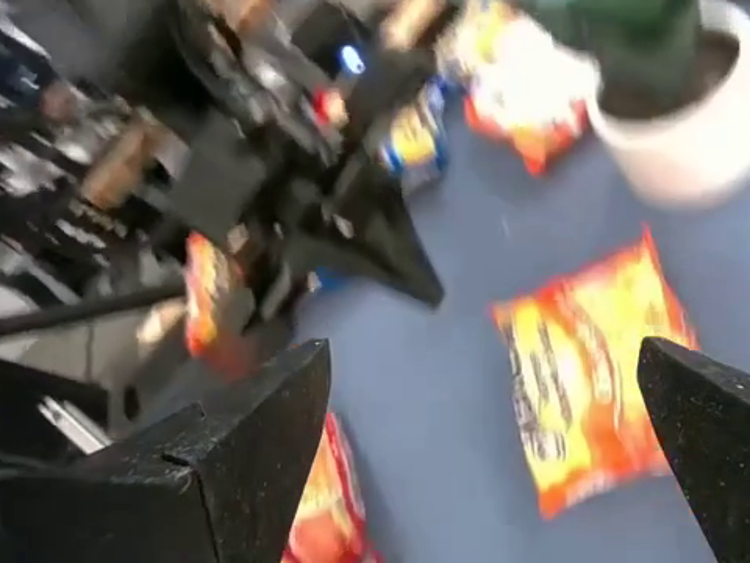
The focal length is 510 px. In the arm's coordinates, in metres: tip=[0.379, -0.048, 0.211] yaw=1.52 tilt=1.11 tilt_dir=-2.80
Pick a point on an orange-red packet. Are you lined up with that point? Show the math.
Orange-red packet: pixel (574, 327)
Going straight down, the gripper lands at: (738, 515)
Gap right in the picture: about -0.051 m
Gap up in the picture: about 0.103 m
Picture right, in the arm's axes = (cos(yaw), sin(yaw)) = (cos(1.52), sin(1.52)) = (0.051, 0.999)
Picture up, in the arm's axes = (-sin(yaw), cos(yaw)) = (-0.999, 0.051)
Move = gap right * picture right + gap up * picture up = -0.051 * (0.051, 0.999) + 0.103 * (-0.999, 0.051) = (-0.105, -0.046) m
Goal = tip + move = (0.379, -0.048) + (-0.105, -0.046) = (0.274, -0.094) m
Length of the move = sqrt((-0.105)^2 + (-0.046)^2) = 0.115 m
Lined up (within 0.02 m)? 0.115 >= 0.02, so no
